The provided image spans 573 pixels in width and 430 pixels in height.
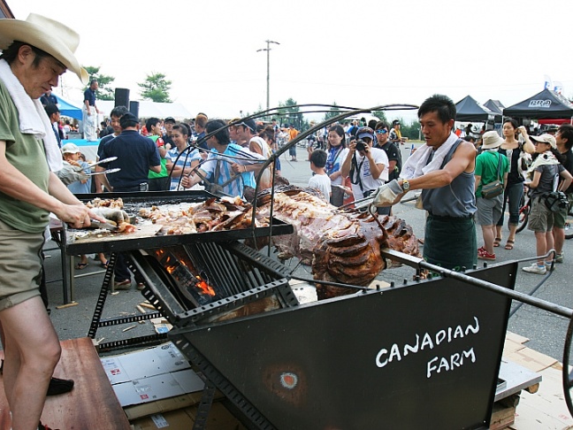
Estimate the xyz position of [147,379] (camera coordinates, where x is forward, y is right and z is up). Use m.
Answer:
(2.99, -0.89, -1.05)

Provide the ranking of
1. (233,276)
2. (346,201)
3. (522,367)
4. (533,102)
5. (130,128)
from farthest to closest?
(533,102) > (346,201) > (130,128) > (522,367) > (233,276)

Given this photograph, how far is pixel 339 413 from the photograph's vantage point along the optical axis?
2033 millimetres

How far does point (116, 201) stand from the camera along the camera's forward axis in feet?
10.8

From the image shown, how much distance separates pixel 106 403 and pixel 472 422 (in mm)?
2037

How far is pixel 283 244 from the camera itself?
358cm

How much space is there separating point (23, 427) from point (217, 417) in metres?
0.97

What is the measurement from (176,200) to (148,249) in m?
1.25

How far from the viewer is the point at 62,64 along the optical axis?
7.13 ft

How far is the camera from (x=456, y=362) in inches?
91.8

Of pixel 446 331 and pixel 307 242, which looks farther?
pixel 307 242

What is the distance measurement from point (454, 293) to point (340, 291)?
680mm

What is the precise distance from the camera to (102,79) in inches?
2826

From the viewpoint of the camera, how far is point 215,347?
5.71ft

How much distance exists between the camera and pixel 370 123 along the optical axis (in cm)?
884

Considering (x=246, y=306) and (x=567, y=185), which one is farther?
(x=567, y=185)

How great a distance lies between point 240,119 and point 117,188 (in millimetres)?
3364

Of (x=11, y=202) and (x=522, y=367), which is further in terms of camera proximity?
(x=522, y=367)

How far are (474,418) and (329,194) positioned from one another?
3.91 m

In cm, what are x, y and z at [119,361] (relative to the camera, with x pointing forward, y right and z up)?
(324, -116, -102)

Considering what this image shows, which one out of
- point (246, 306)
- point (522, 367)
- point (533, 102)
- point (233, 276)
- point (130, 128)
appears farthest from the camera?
point (533, 102)

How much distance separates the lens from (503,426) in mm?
2709

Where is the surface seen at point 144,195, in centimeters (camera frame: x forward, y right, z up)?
(381, -116, 16)
